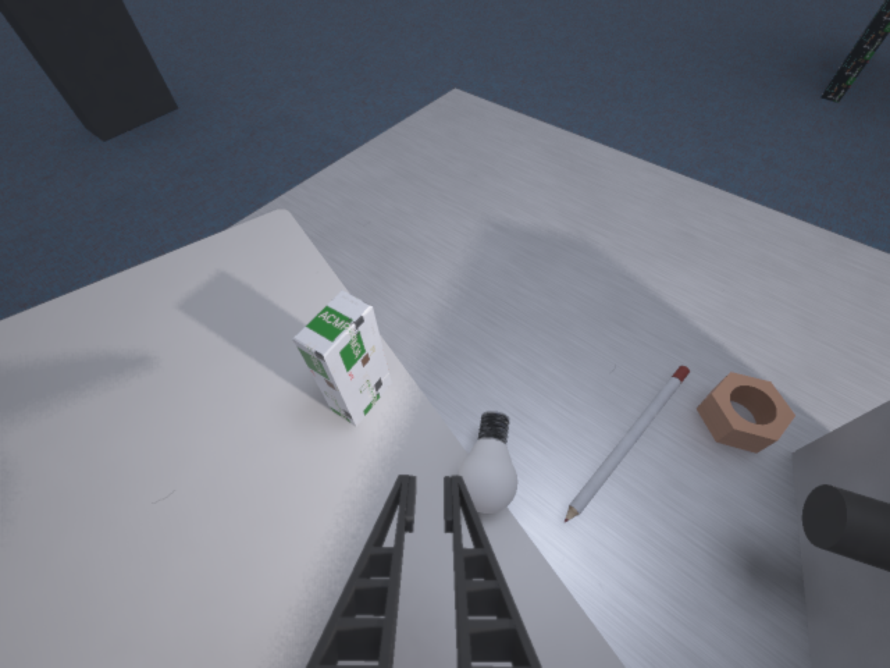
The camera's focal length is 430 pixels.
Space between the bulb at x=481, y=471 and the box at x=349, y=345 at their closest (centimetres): 6.3 centimeters
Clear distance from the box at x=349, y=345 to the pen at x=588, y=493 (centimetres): 12.7 centimeters
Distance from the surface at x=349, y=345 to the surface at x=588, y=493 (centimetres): 15.1 centimeters
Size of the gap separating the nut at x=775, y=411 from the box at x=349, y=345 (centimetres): 19.2 centimeters
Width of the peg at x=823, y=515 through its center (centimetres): 2.5 centimeters
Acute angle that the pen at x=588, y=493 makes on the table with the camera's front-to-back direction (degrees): 47 deg
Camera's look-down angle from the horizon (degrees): 55 deg
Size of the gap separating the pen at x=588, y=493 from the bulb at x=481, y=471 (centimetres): 3.1 centimeters
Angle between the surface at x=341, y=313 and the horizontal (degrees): 0 deg
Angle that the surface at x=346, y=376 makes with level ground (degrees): 90 deg
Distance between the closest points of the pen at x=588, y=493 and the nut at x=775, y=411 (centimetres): 1.5 centimeters
